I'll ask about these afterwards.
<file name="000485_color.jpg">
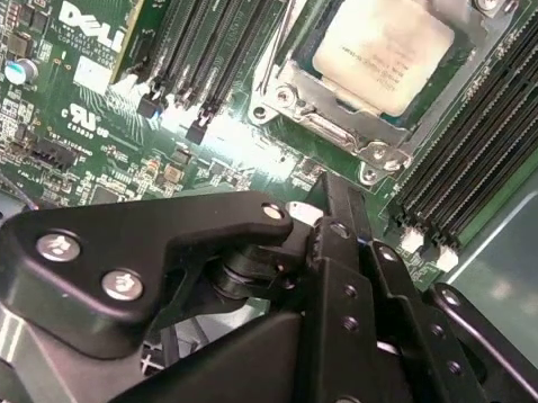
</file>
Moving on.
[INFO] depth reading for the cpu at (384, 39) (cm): 16.7
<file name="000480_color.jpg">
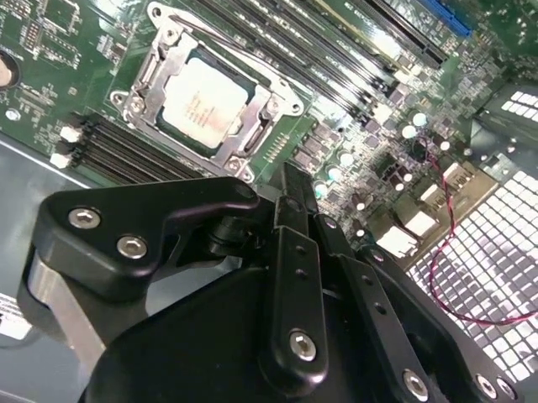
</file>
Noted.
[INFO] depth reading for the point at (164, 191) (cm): 9.5
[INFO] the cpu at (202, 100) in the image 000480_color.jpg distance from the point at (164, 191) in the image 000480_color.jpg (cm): 11.8
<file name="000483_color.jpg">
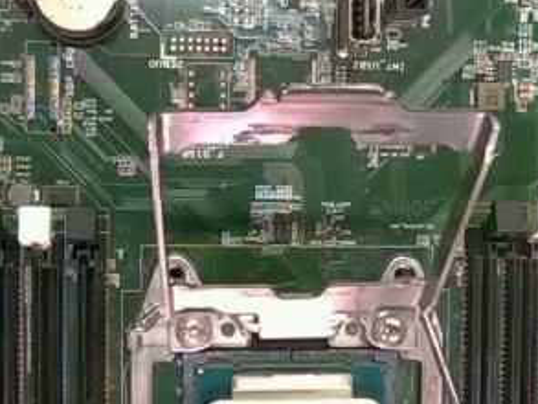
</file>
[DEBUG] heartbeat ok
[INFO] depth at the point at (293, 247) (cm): 17.8
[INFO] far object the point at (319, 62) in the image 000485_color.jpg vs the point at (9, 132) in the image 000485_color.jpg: point at (9, 132) in the image 000485_color.jpg
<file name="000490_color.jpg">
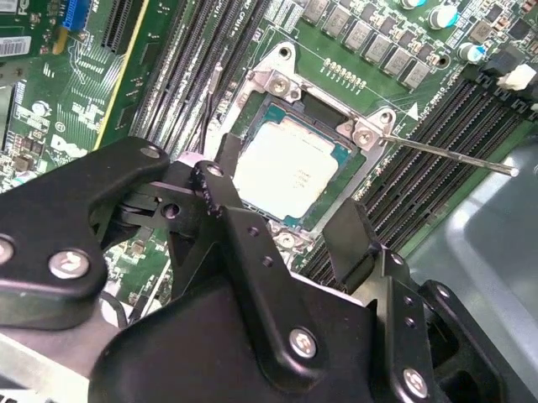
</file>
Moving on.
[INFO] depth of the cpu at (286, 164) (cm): 16.5
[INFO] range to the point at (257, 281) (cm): 7.1
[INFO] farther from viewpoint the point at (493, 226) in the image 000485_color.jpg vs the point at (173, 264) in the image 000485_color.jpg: point at (493, 226) in the image 000485_color.jpg
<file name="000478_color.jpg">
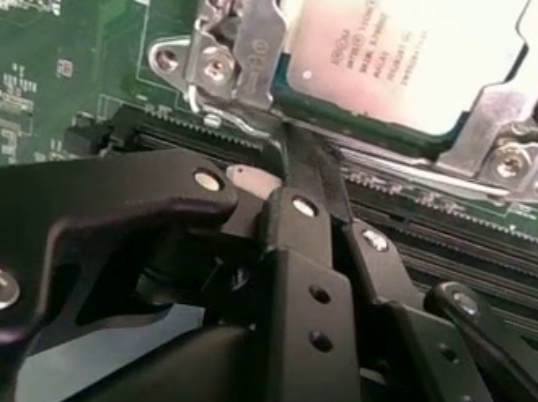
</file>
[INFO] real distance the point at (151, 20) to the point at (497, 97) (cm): 8.0
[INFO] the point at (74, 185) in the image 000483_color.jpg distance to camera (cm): 17.3
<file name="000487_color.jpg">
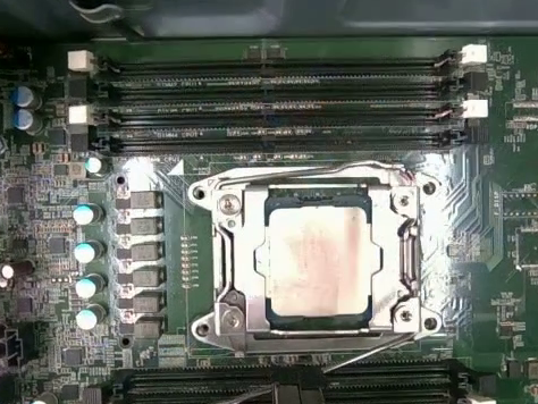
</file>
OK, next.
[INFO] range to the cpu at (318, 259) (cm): 17.9
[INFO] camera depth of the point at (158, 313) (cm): 18.5
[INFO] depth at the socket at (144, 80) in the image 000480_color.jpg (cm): 19.5
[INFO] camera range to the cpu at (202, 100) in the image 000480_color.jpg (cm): 19.9
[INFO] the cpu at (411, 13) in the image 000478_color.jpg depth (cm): 13.0
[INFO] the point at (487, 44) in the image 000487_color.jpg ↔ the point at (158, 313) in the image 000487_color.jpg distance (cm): 17.7
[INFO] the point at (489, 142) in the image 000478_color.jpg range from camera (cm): 14.4
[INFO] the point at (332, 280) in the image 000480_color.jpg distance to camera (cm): 10.3
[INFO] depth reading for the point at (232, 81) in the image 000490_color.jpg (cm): 15.5
